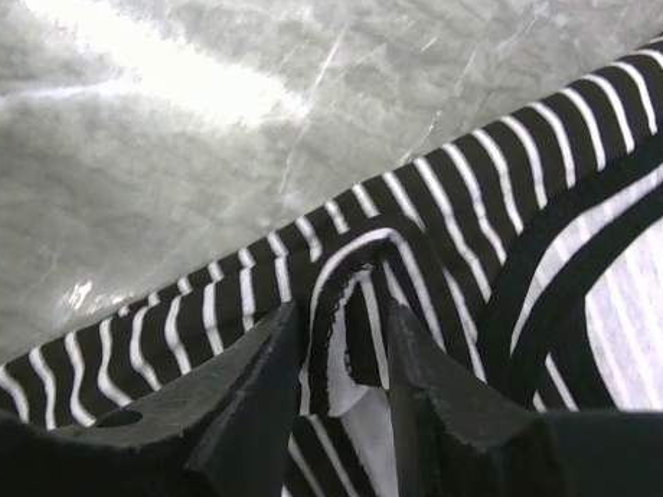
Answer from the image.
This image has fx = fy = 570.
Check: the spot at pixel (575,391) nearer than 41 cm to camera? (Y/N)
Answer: Y
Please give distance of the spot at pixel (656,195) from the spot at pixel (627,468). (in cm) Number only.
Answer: 17.7
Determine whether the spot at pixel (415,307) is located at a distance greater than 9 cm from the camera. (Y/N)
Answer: Y
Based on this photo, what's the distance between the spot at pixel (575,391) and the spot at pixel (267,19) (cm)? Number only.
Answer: 15.3
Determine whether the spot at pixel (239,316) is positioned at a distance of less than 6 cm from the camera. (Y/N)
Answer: N
